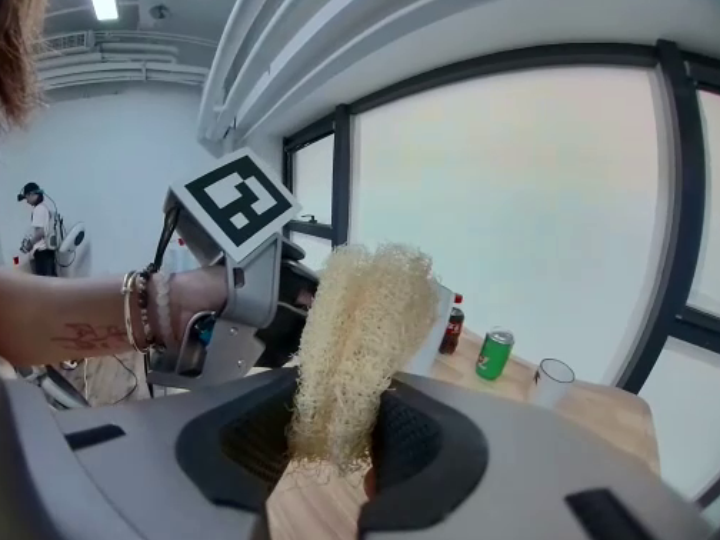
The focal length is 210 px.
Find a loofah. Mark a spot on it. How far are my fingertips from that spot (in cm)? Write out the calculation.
Where the fingertips would meet: at (318, 363), depth ≈ 10.7 cm
Loofah: at (376, 303), depth ≈ 8.8 cm
Forward = object depth − fingertip depth = 8.8 − 10.7 = -1.9 cm
Right of the fingertips ≈ 2.6 cm
Down from the fingertips ≈ -3.6 cm
Distance = √(forward² + right² + down²) = √((-1.9)² + 2.6² + (-3.6)²) = 4.8 cm
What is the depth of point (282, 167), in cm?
208.4
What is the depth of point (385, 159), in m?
1.15
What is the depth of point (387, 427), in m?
0.08
